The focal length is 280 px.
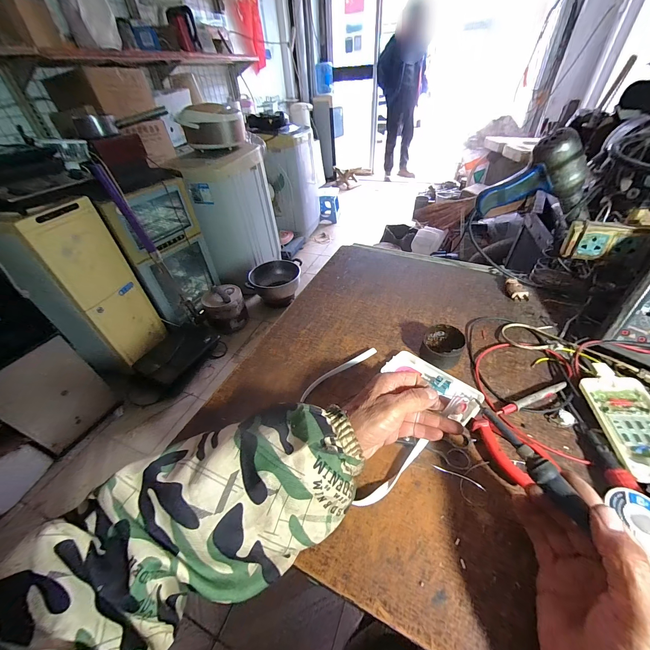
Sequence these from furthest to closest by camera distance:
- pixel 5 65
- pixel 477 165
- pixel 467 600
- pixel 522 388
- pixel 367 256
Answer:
pixel 477 165 → pixel 5 65 → pixel 367 256 → pixel 522 388 → pixel 467 600

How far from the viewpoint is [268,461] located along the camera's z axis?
24.8 cm

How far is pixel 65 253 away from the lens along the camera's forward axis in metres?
0.88

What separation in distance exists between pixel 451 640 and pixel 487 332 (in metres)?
0.38

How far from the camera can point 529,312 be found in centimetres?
50.7

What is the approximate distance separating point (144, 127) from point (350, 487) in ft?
6.20

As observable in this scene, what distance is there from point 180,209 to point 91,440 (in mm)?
1083

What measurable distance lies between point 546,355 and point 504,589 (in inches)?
12.49

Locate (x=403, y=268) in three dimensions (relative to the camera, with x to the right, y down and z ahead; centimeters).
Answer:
(17.4, -12.6, 62.7)

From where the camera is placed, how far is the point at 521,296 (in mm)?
525

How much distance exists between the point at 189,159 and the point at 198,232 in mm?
388

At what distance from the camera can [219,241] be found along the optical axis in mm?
1588

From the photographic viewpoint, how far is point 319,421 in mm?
276

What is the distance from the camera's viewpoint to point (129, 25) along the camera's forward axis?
1.44 meters

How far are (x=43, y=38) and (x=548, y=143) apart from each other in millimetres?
1838

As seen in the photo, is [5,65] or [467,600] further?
[5,65]

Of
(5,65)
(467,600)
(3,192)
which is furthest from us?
(5,65)

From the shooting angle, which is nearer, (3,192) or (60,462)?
(3,192)

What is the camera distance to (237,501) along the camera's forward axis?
0.810 ft

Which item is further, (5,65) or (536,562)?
(5,65)

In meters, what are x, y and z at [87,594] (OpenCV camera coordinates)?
(-0.167, 0.189, 0.198)

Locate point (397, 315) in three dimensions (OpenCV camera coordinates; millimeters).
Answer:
(131, -17, 513)

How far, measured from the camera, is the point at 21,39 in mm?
1047
